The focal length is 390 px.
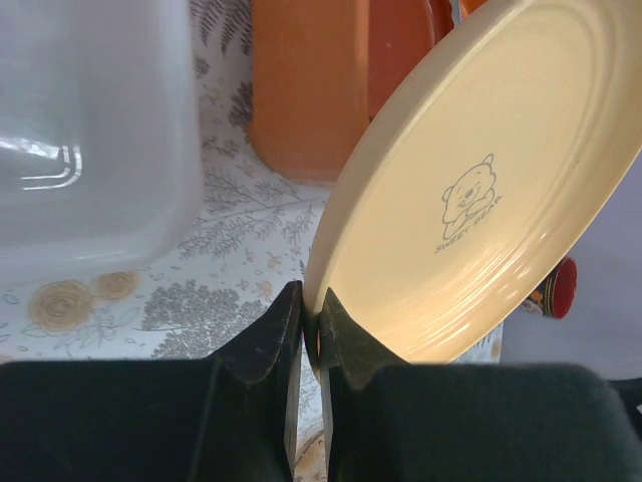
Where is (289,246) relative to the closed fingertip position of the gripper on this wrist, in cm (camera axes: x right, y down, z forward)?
(-2.4, -1.6, 26.5)

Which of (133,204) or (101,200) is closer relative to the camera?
(133,204)

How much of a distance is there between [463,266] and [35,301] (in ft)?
0.950

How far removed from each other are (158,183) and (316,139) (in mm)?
114

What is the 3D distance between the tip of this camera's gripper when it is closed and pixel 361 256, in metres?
0.024

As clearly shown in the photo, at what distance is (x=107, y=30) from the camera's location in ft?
0.778

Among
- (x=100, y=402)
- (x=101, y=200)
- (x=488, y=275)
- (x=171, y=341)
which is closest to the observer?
(x=100, y=402)

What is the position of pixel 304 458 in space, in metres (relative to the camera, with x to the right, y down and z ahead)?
(-0.010, 0.255, 0.467)

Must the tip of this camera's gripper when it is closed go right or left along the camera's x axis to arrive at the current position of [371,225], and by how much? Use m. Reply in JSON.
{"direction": "right", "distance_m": 0.023}

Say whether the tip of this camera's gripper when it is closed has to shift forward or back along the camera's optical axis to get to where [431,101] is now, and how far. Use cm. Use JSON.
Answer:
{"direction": "back", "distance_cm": 5.9}

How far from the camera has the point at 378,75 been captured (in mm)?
377

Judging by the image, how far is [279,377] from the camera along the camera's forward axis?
0.078 m

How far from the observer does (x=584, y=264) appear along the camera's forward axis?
0.691 metres

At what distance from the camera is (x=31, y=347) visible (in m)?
0.280

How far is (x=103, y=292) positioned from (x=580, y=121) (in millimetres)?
329

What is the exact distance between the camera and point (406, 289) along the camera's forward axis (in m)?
0.194

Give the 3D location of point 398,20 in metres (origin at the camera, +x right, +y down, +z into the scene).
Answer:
(0.084, -0.219, 0.382)

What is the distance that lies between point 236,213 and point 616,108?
0.941 feet

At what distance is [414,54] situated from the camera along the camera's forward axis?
0.404m

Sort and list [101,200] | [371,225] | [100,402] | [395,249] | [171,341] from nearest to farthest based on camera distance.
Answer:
[100,402]
[371,225]
[395,249]
[101,200]
[171,341]

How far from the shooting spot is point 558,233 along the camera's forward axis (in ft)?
0.739

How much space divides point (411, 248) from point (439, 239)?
19 mm

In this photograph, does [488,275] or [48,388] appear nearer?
[48,388]

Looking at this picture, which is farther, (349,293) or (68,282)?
(68,282)

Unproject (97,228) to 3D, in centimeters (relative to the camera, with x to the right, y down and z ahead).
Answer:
(-11.0, -0.8, 19.9)

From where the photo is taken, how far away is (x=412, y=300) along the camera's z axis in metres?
0.204

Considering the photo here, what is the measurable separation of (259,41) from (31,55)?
6.37 inches
